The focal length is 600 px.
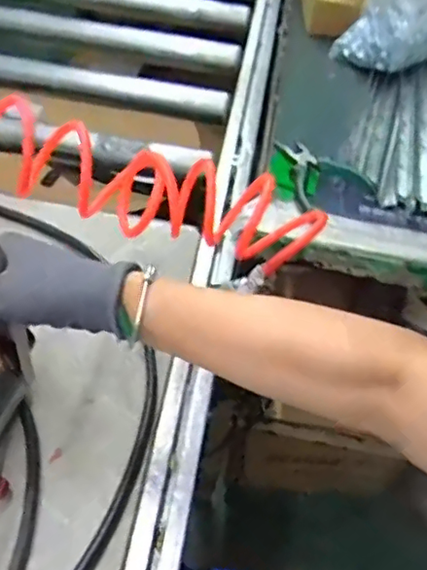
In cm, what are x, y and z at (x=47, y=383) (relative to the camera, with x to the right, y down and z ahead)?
(-14.8, 8.8, 52.8)

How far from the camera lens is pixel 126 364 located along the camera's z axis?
1.801 feet

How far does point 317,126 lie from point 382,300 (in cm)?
31.2

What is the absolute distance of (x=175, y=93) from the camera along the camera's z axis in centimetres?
92.3

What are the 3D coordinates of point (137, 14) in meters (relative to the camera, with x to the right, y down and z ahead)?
(-0.146, -0.520, 1.172)

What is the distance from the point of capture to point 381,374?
36.7 cm

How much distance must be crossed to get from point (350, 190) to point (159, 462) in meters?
0.396

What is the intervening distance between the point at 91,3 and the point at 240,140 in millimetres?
517

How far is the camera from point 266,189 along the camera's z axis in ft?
1.672

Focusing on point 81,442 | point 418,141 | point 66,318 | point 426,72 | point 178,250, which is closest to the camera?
point 66,318

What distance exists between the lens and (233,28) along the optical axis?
1.110m

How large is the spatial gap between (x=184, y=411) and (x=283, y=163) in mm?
353

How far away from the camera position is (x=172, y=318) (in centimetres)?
39.0

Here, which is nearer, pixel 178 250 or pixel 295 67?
pixel 178 250

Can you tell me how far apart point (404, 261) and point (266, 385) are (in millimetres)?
334

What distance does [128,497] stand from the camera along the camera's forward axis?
1.552 feet

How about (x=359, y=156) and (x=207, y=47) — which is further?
(x=207, y=47)

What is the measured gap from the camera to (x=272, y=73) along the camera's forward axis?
94.9 centimetres

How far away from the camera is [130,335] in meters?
0.404

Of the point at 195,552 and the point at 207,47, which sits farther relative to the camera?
the point at 195,552

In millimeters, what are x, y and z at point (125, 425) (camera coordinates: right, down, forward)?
(-75, 121, 510)

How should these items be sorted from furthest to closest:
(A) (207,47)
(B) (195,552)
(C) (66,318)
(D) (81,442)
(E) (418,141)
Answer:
(B) (195,552)
(A) (207,47)
(E) (418,141)
(D) (81,442)
(C) (66,318)

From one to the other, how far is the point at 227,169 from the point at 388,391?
475 millimetres
